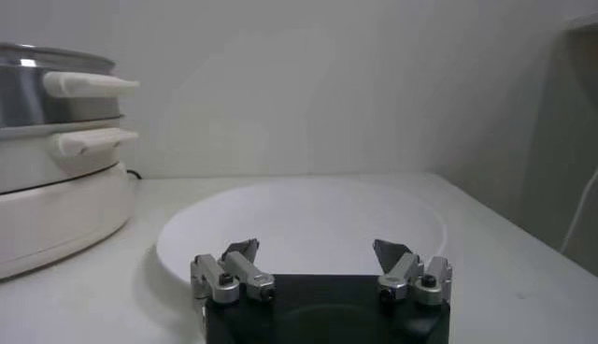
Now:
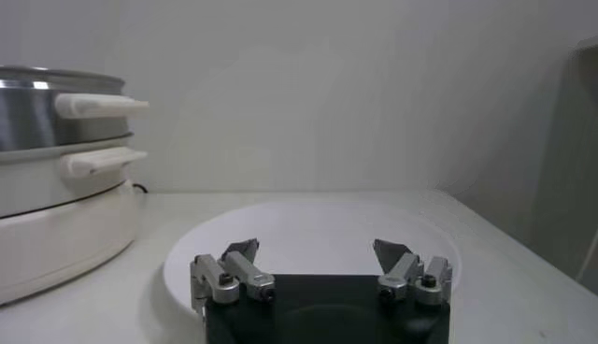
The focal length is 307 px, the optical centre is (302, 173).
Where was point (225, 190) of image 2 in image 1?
[219, 175]
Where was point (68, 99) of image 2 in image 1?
[57, 77]
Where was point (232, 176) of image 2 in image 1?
[225, 161]
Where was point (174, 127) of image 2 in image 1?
[166, 113]
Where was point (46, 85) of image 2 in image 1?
[33, 63]
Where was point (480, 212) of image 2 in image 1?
[471, 194]
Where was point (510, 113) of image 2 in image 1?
[500, 95]
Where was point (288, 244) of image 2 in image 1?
[280, 223]
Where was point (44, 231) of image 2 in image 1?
[37, 209]
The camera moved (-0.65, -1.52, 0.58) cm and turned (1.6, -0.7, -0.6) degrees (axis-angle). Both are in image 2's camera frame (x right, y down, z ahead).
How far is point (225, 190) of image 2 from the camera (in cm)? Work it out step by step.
Match in image 1: (219, 175)
Lens distortion: small
Without the rotation = (219, 175) rotated by (-1.6, 0.7, 0.6) degrees = (223, 183)
Parallax in y = 183 − 190 = -7 px, too small to triangulate
Depth by eye ≈ 66.2 cm
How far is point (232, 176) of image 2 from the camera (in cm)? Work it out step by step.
Match in image 1: (225, 161)
Lens distortion: small
Without the rotation = (225, 161) rotated by (-1.6, 0.7, 0.6) degrees = (229, 169)
Parallax in y = 169 − 176 = -7 px, too small to triangulate
Depth by eye ≈ 65.7 cm
